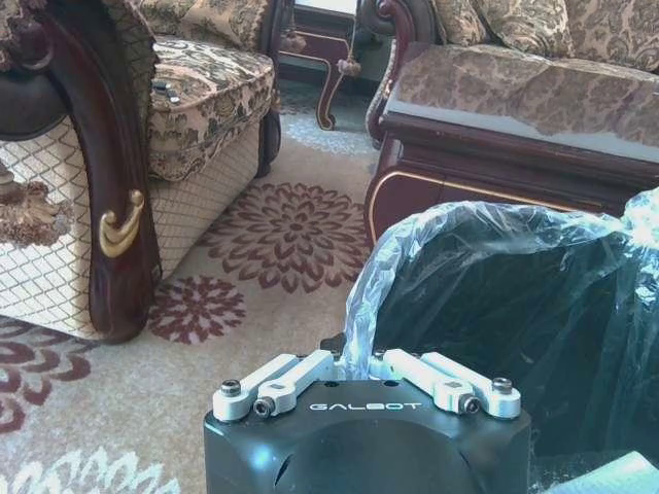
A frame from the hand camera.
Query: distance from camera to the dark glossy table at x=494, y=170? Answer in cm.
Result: Around 62.5 cm.
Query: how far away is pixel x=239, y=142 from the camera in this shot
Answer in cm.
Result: Around 114.1 cm.
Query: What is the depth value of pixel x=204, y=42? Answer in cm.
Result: Around 109.6 cm.
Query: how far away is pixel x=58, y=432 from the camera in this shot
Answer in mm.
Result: Around 654 mm.
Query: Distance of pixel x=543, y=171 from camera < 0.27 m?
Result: No.
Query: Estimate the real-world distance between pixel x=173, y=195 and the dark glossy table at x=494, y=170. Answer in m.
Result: Around 0.624 m.
